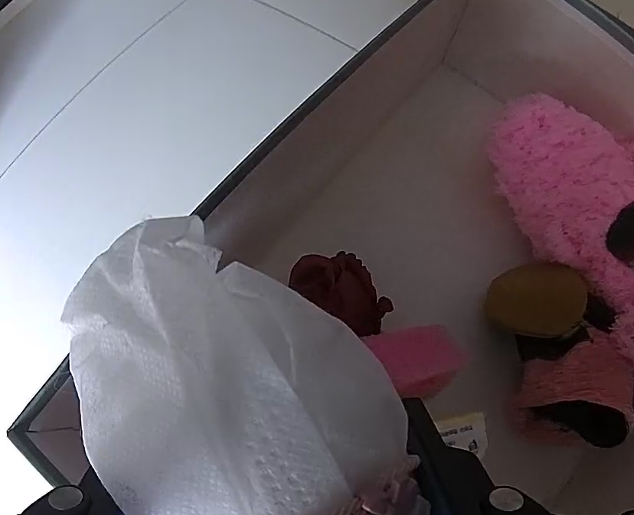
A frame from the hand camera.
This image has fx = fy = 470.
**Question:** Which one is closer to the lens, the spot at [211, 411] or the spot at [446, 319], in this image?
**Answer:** the spot at [211, 411]

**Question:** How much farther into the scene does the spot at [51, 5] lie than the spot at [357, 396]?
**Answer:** 907 mm

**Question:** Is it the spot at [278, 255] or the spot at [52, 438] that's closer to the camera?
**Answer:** the spot at [52, 438]

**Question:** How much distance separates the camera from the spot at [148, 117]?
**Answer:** 874 mm

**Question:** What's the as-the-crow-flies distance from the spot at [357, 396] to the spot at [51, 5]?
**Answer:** 1349 mm

